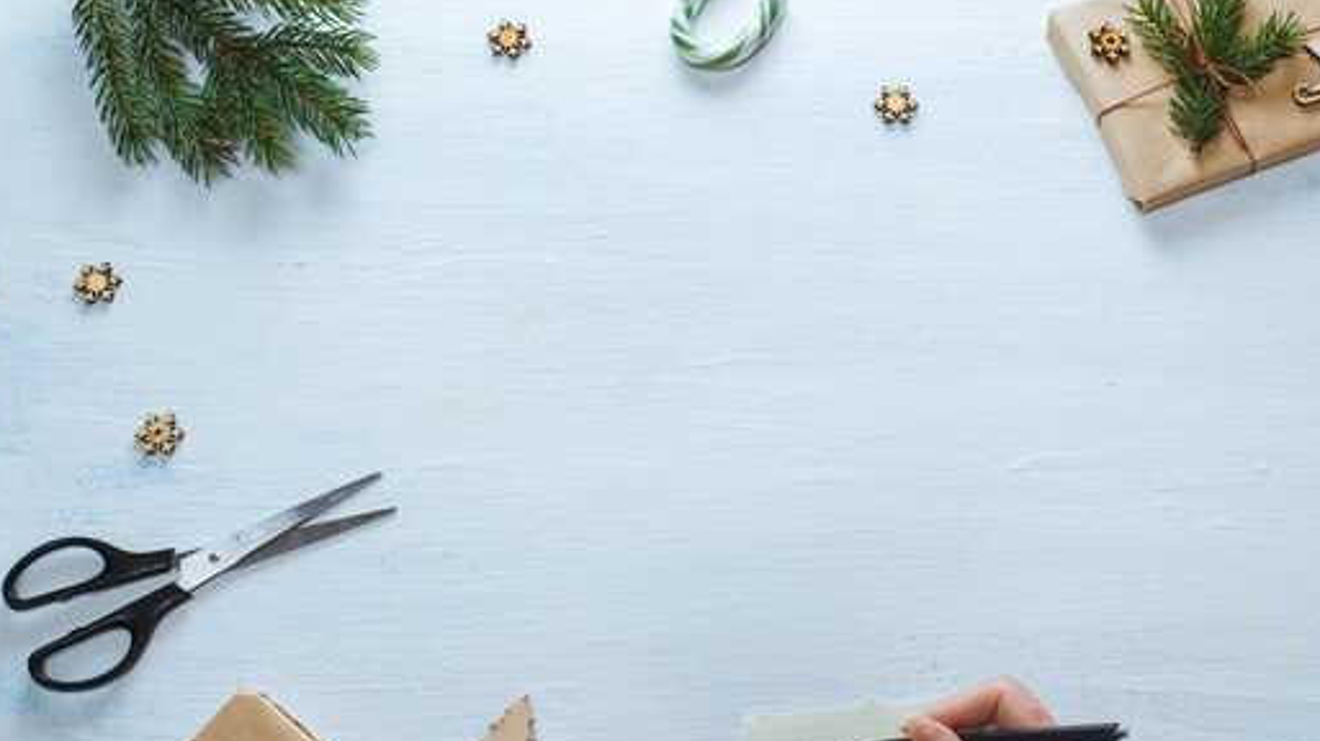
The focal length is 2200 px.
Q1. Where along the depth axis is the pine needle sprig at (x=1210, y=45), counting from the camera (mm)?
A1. It's 1170 millimetres away.

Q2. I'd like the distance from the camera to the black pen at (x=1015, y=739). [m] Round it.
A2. The black pen at (x=1015, y=739) sits about 1.08 metres away.

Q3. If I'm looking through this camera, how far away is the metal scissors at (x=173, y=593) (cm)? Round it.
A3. Looks like 114 centimetres.

